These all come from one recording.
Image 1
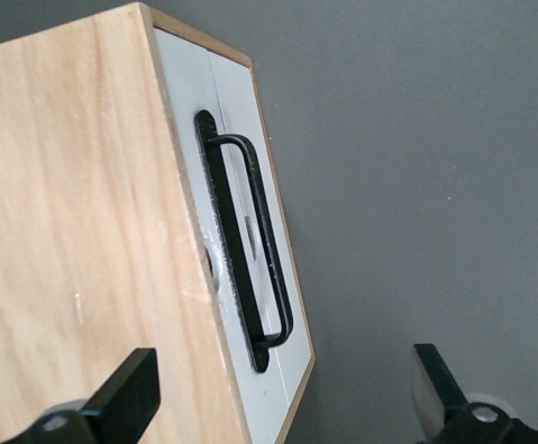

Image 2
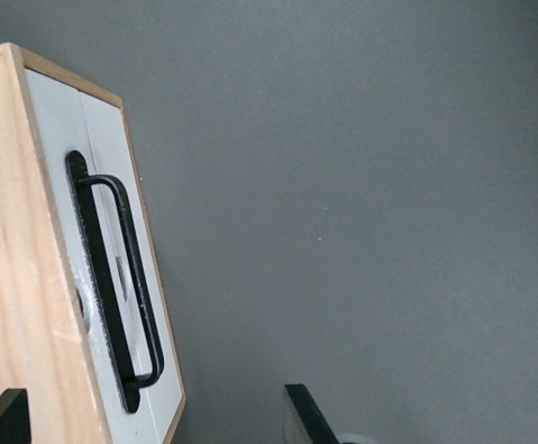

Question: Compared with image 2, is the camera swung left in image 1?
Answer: yes

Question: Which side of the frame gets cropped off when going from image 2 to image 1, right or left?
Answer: right

